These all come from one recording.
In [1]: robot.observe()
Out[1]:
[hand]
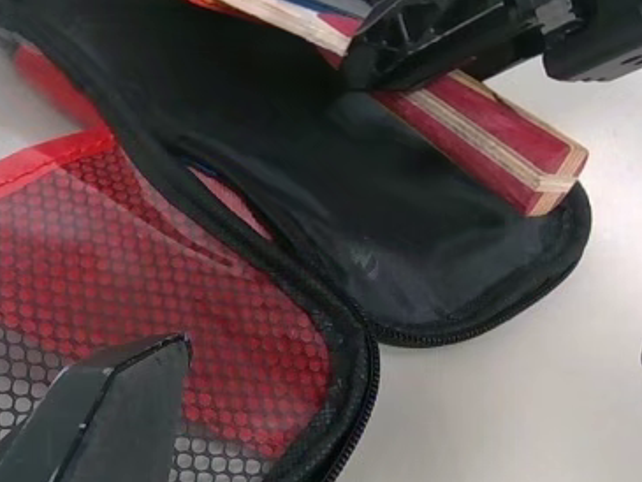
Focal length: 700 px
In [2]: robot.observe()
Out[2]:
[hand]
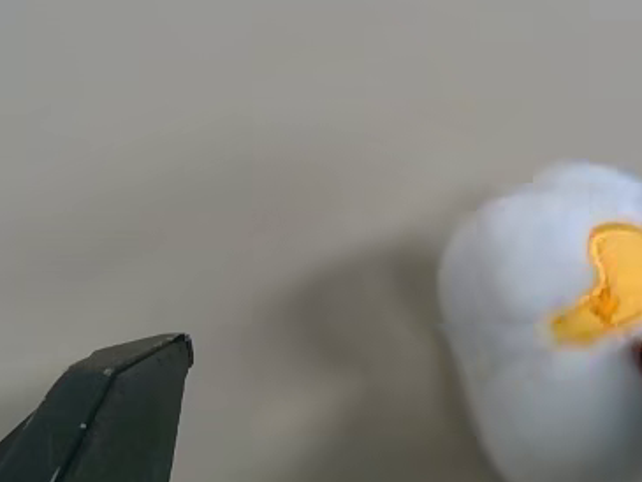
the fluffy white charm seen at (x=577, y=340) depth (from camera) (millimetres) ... 102
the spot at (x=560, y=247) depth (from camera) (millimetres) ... 108
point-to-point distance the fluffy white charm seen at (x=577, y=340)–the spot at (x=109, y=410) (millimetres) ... 67
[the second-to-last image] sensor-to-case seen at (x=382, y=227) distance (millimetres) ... 223
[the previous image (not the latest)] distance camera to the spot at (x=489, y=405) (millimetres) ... 189
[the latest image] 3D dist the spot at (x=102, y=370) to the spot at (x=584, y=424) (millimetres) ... 68
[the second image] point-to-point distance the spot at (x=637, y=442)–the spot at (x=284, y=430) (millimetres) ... 58
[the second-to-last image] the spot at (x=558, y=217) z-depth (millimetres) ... 236
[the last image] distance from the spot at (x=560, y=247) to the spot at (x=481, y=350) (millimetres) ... 21
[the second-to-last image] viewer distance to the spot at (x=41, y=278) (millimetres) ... 177
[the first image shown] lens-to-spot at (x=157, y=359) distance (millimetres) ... 91
